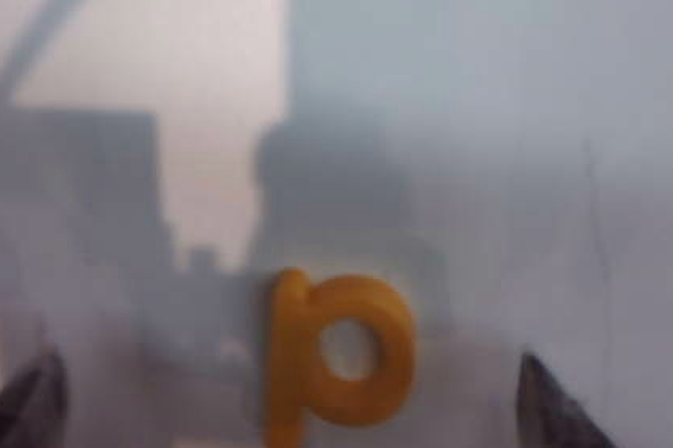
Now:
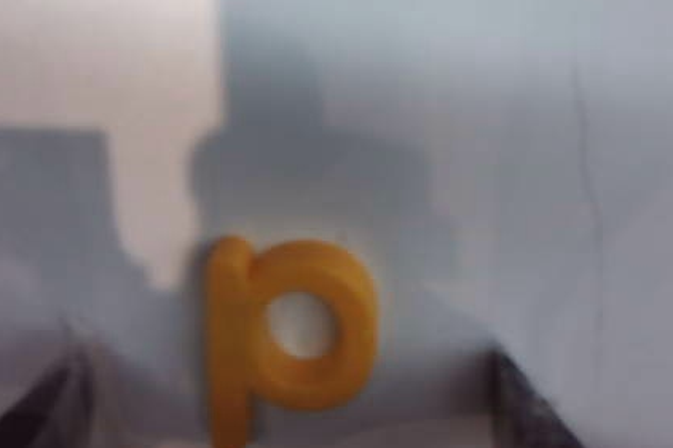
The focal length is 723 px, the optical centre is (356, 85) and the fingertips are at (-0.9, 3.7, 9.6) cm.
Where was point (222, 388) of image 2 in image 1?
[279, 402]
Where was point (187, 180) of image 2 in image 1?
[258, 218]
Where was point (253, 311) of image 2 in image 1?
[310, 334]
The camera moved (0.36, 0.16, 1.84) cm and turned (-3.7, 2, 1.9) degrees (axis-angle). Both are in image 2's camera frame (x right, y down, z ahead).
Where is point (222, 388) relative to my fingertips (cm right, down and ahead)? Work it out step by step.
Same point in image 1: (279, 402)
Lens distortion: small
Without the rotation = (279, 402) rotated by (3.7, -2, -1.9) degrees = (265, 352)
Disparity in x = 265 - 222 = 43 px
Pixels from centre = 265 - 356 = -91 px
Depth = (focal length * move right - pixels from centre * move ahead) / disparity = (723 * 0.36 - (-91) * 1.84) / 43 = (260.28 - (-167.44)) / 43 = 427.72 / 43 = 9.9 cm
Right of the camera = (x - centre x) * depth / focal length = (222 - 356) * 9.9 / 723 = -1.8 cm
Down from the camera = (y - centre y) * depth / focal length = (388 - 85) * 9.9 / 723 = 4.1 cm
Offset = (right, down, depth) - fingertips = (-1.8, 4.1, 9.9) - (-0.9, 3.7, 9.6) = (-0.9, 0.4, 0.3) cm
Between the fingers? yes
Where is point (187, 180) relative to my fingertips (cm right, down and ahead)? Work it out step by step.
Same point in image 1: (258, 218)
Lens distortion: small
Without the rotation = (258, 218) rotated by (3.7, -2, -1.9) degrees = (237, 174)
Disparity in x = 237 - 187 = 50 px
Pixels from centre = 237 - 356 = -119 px
Depth = (focal length * move right - pixels from centre * move ahead) / disparity = (723 * 0.36 - (-119) * 1.84) / 50 = (260.28 - (-218.96)) / 50 = 479.24 / 50 = 9.6 cm
Right of the camera = (x - centre x) * depth / focal length = (187 - 356) * 9.6 / 723 = -2.2 cm
Down from the camera = (y - centre y) * depth / focal length = (180 - 85) * 9.6 / 723 = 1.3 cm
Offset = (right, down, depth) - fingertips = (-2.2, 1.3, 9.6) - (-0.9, 3.7, 9.6) = (-1.3, -2.4, 0.0) cm
Between the fingers? no
